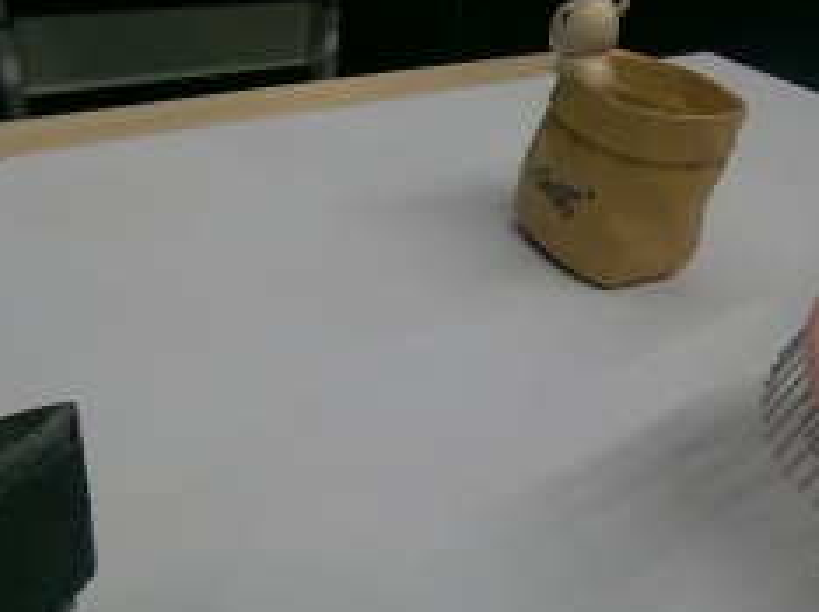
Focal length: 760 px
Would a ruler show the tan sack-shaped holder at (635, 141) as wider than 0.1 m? no
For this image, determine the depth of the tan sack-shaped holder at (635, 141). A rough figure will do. approximately 29 cm
